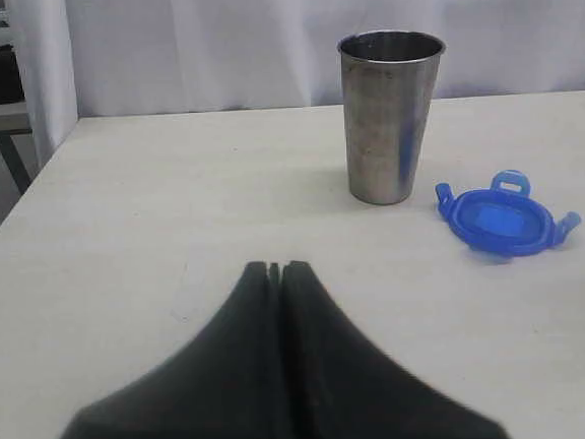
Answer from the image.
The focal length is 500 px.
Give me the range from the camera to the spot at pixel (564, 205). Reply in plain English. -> That's 45.8 cm.
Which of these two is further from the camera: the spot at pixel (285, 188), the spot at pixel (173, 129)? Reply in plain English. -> It would be the spot at pixel (173, 129).
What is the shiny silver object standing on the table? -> A metal cup
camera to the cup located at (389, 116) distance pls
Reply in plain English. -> I'd say 41.5 cm.
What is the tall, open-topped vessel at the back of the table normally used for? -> Holding drinks
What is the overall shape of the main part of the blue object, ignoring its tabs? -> Roughly round
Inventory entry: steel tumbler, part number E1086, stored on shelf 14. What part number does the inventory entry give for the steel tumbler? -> The part number for the steel tumbler is E1086.
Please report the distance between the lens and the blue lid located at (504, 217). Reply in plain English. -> 43.9 cm or so.
